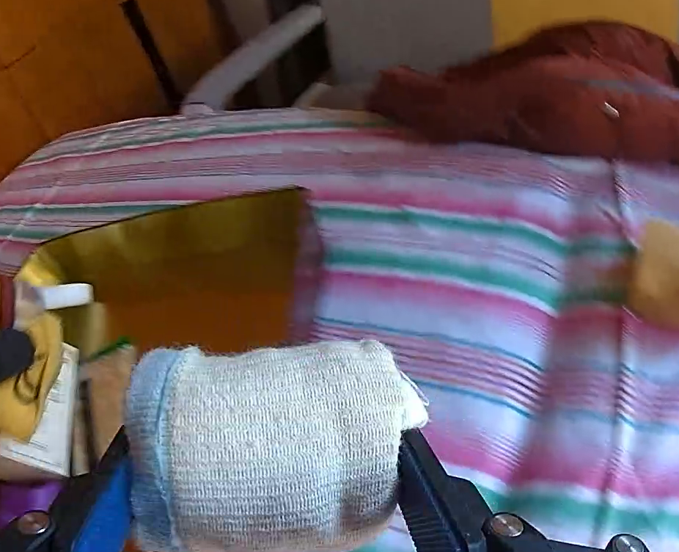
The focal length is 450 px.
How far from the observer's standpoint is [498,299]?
267 mm

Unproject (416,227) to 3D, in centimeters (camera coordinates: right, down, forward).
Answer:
(5.6, -3.4, 32.0)

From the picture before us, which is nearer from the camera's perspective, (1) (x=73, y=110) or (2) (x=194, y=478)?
(2) (x=194, y=478)

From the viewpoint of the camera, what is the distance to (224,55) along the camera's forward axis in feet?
4.253

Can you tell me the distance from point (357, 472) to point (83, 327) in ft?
1.057

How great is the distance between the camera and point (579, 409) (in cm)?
20.9

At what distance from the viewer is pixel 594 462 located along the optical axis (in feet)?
0.611

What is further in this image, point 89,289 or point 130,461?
point 89,289

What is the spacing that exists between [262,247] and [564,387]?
9.10 inches

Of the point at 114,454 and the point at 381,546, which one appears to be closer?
the point at 114,454

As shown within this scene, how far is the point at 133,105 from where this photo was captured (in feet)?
3.421

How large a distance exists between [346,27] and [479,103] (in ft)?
2.286

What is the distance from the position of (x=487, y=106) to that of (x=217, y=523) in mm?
341

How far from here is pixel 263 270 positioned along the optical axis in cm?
32.4

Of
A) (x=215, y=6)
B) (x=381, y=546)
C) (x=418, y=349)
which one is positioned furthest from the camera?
(x=215, y=6)

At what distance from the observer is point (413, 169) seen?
365 mm

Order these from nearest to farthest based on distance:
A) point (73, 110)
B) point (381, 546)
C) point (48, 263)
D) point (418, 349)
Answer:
point (381, 546) → point (418, 349) → point (48, 263) → point (73, 110)

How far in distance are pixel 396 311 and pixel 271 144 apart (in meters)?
0.254

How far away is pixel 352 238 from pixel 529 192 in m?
0.144

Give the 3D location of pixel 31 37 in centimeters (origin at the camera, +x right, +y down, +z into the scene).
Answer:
(-64.7, -55.5, 72.7)

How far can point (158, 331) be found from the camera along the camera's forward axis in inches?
12.11

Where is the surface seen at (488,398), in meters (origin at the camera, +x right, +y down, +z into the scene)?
(0.082, 0.063, 0.227)

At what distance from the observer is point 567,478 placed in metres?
0.186
